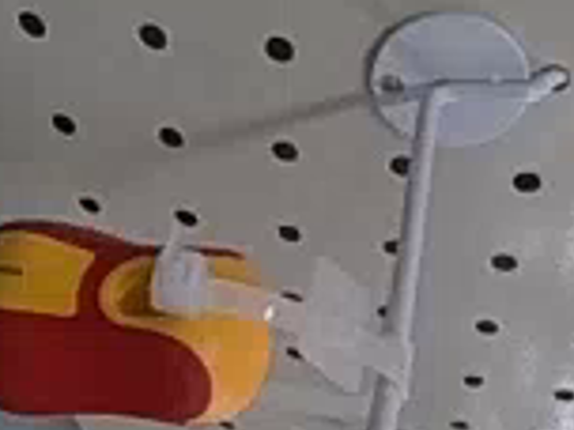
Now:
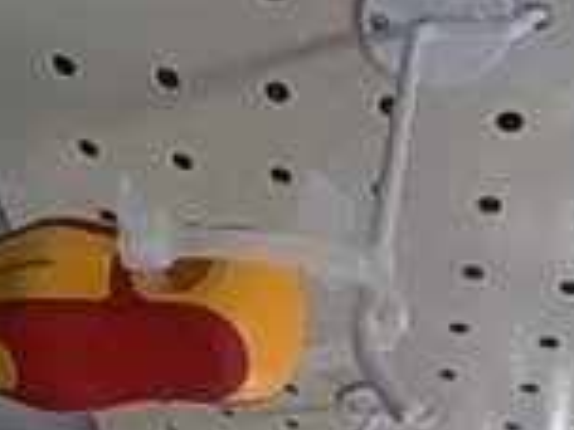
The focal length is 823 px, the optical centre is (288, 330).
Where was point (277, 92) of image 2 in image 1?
[285, 152]
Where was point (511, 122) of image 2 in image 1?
[527, 182]
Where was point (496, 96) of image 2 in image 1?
[512, 157]
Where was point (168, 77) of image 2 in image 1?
[171, 136]
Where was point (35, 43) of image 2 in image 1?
[34, 101]
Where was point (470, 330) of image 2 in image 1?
[484, 382]
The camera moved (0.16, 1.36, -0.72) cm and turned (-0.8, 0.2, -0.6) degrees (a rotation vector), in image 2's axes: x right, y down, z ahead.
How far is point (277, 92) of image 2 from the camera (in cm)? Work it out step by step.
Match in image 1: (285, 152)
Lens distortion: small
Without the rotation = (285, 152) rotated by (0.8, -0.2, 0.6) degrees = (284, 140)
Parallax in y = 140 − 92 = 48 px
Pixels from centre = 140 − 330 = -190 px
Depth = (focal length × move down − pixels from centre × move ahead) / parallax = (823 × 1.36 − (-190) × (-0.72)) / 48 = (1119.28 − 136.8) / 48 = 982.48 / 48 = 20.5 cm
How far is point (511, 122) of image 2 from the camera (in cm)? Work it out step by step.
Match in image 1: (527, 182)
Lens distortion: small
Without the rotation = (527, 182) rotated by (0.8, -0.2, 0.6) degrees = (526, 173)
Parallax in y = 173 − 122 = 51 px
Pixels from centre = 173 − 330 = -157 px
Depth = (focal length × move down − pixels from centre × move ahead) / parallax = (823 × 1.36 − (-157) × (-0.72)) / 51 = (1119.28 − 113.04) / 51 = 1006.24 / 51 = 19.7 cm
